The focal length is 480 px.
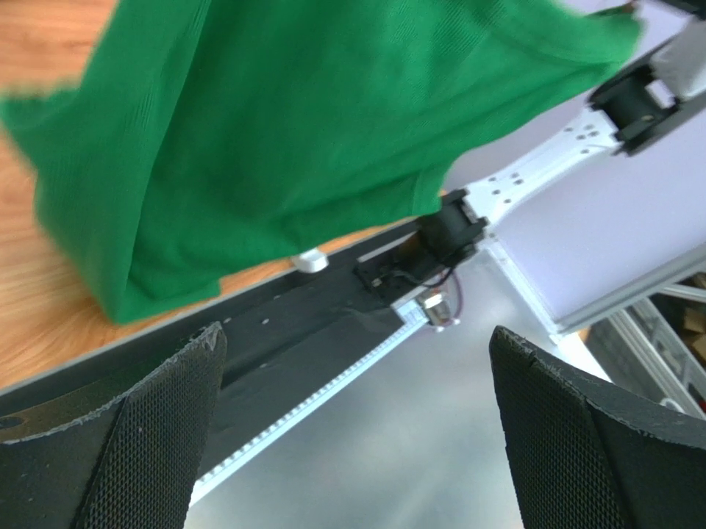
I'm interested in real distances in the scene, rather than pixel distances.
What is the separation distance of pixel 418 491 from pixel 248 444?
207mm

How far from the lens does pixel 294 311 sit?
558mm

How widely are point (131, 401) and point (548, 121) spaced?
2.893 feet

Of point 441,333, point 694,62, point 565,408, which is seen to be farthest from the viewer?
point 441,333

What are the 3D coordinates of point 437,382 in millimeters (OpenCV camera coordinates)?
(114, 158, 636)

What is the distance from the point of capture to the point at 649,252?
0.789 m

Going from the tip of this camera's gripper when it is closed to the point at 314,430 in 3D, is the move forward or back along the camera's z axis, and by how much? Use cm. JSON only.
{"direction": "forward", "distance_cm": 34.0}

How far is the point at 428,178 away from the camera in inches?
12.70

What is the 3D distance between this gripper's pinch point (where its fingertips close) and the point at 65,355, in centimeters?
34.9

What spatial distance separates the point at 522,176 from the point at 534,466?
534mm

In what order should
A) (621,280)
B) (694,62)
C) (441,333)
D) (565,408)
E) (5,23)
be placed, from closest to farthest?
(565,408), (694,62), (5,23), (441,333), (621,280)

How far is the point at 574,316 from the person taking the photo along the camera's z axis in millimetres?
883

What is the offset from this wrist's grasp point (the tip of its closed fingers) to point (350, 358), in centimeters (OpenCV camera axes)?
(-0.4, 9.2, 41.7)

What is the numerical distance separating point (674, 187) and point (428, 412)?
53.7 centimetres

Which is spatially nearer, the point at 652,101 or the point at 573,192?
the point at 652,101

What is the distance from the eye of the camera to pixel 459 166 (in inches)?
37.74

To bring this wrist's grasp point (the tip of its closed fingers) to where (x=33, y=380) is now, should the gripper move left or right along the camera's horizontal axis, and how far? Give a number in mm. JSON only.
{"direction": "left", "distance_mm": 252}

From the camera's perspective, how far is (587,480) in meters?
0.083

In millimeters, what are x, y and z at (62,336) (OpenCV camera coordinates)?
(-246, 61, 402)

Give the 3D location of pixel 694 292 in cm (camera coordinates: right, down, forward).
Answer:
(199.8, 16.1, 274.0)

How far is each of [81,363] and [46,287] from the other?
76mm

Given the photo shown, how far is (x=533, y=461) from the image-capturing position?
10.8 centimetres

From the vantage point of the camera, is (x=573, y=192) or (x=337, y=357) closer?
(x=337, y=357)

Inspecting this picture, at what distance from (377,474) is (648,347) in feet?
8.584

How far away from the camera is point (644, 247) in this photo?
79.3cm

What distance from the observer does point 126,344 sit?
16.93 inches

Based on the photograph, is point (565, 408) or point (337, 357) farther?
point (337, 357)
